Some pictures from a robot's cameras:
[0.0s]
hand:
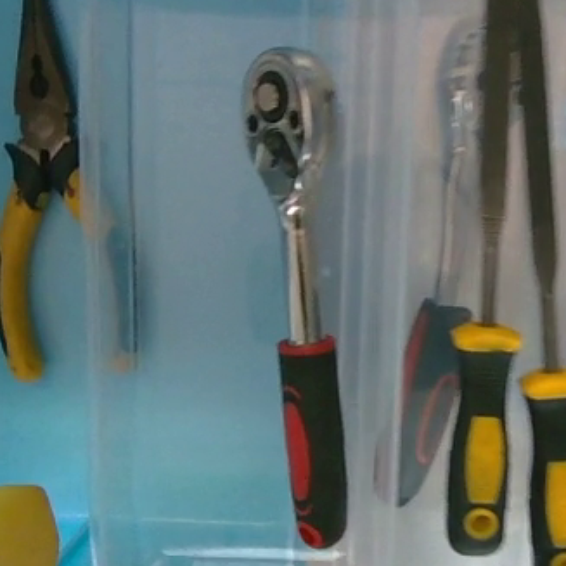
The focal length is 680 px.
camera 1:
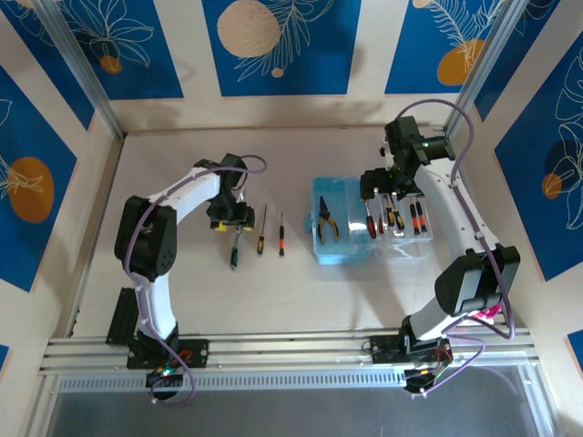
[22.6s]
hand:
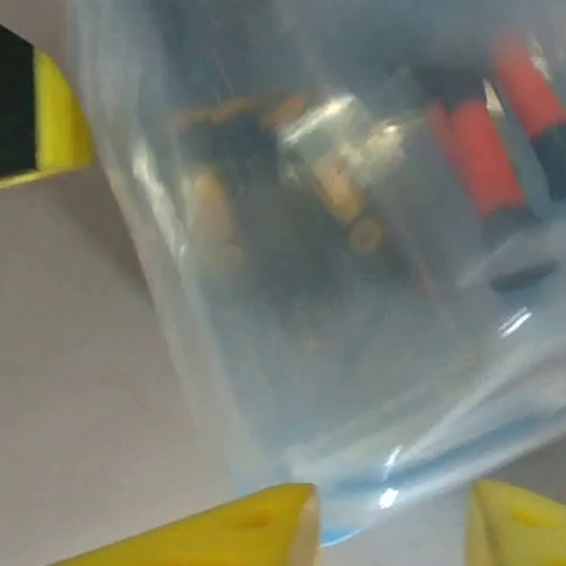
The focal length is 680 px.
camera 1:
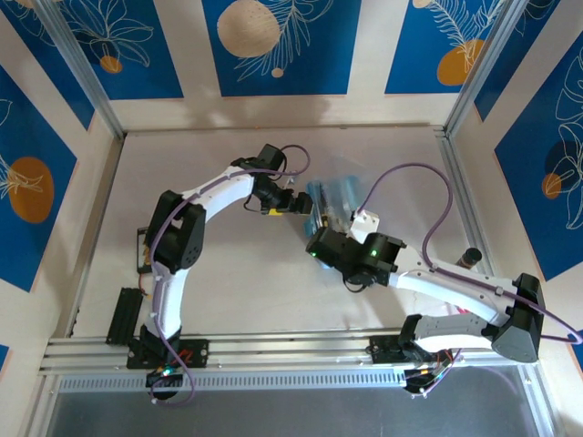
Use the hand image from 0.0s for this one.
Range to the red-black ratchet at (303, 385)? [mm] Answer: Relative to the camera, the red-black ratchet at (303, 385) sits at a depth of 200mm.
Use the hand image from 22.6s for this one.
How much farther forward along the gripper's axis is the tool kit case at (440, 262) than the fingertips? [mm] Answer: Along where the gripper points, the separation between its tips and the tool kit case at (440, 262) is 178mm.
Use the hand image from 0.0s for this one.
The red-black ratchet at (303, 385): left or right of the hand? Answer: In the photo, the red-black ratchet at (303, 385) is found to the left of the gripper.
